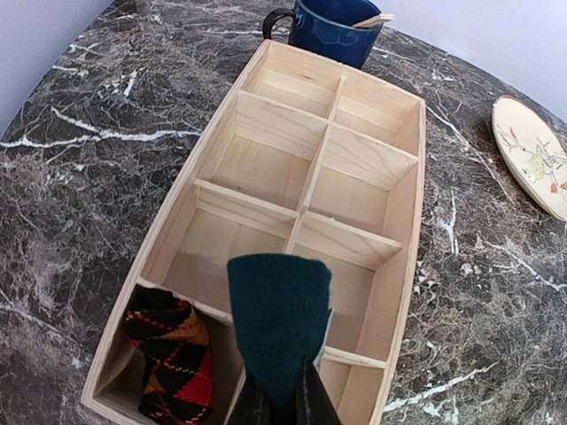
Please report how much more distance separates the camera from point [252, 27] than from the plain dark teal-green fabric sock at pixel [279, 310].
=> Roughly 25.4cm
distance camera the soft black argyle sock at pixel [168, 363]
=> Roughly 13.9cm
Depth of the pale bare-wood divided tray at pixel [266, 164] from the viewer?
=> Roughly 25.4cm
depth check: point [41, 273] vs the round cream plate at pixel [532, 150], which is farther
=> The round cream plate at pixel [532, 150]
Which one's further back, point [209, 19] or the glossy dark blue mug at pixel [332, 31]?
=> Point [209, 19]
